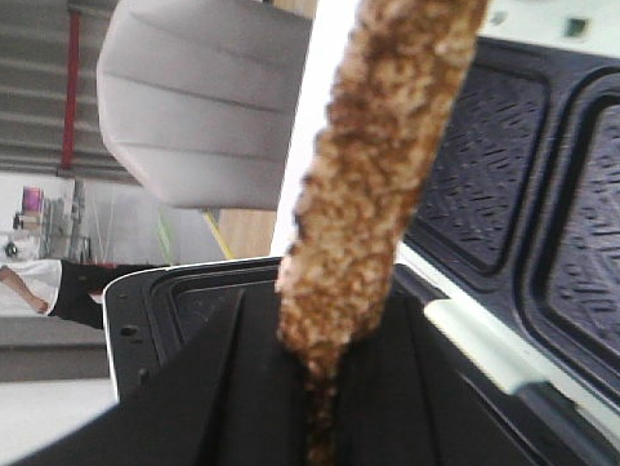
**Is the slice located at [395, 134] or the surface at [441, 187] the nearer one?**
the slice located at [395, 134]

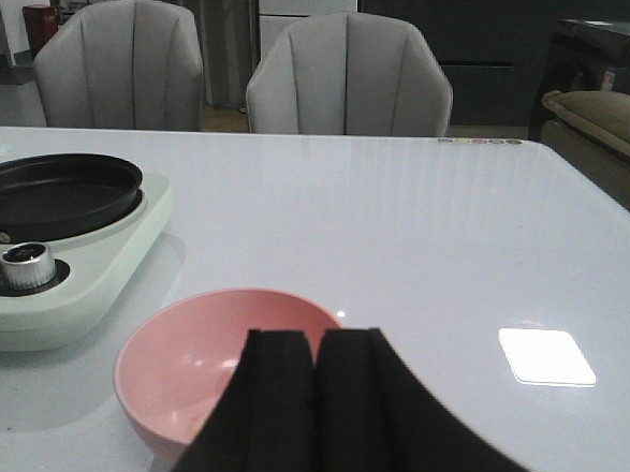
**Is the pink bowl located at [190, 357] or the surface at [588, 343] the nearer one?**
the pink bowl located at [190, 357]

